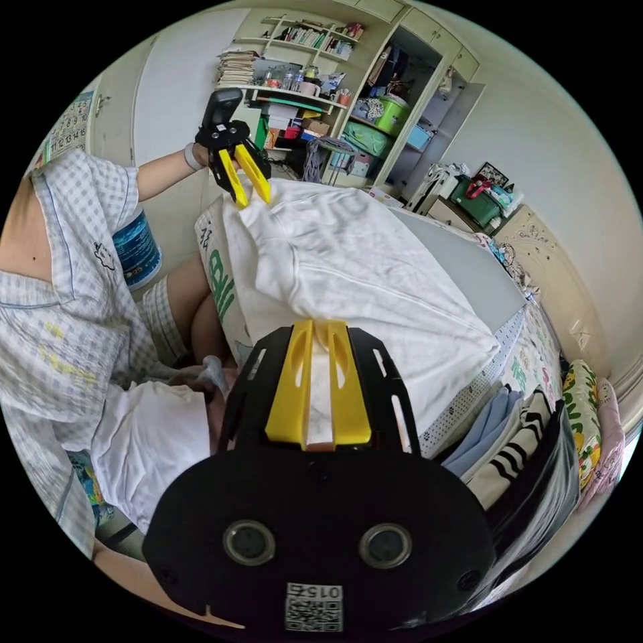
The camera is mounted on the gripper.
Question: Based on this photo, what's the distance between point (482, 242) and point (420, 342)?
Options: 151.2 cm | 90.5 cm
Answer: 151.2 cm

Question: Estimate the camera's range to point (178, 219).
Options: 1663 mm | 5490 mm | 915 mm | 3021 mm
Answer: 915 mm

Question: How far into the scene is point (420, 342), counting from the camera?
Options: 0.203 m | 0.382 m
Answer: 0.203 m

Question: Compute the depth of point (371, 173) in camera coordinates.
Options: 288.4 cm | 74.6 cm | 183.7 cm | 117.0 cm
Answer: 183.7 cm

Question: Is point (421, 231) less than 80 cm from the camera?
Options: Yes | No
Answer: Yes

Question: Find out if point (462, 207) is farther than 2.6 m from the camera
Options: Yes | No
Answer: No

